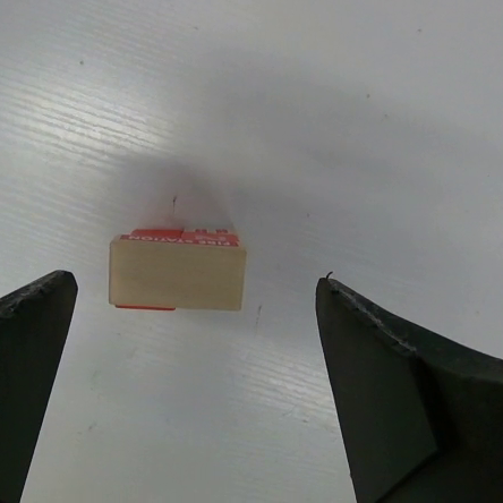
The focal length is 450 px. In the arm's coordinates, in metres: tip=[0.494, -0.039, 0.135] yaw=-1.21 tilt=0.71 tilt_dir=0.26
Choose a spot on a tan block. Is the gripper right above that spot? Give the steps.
Tan block: at (178, 278)
Going straight down, the gripper lands at: (188, 255)
Gap right in the image ≈ -0.004 m
Gap up in the image ≈ -0.010 m
Image right, in the arm's axes = (cos(yaw), sin(yaw)) = (cos(-1.21), sin(-1.21)) = (0.353, -0.936)
Image up, in the arm's axes = (-sin(yaw), cos(yaw)) = (0.936, 0.353)
Move = gap right · image right + gap up · image up = -0.004 · (0.353, -0.936) + (-0.010) · (0.936, 0.353) = (-0.011, 0.000) m
Goal = tip + move = (0.494, -0.039) + (-0.011, 0.000) = (0.483, -0.039) m
Length of the move = √((-0.011)² + 0.000²) = 0.011 m
Lined up (within 0.02 m)? 0.011 < 0.02, so yes
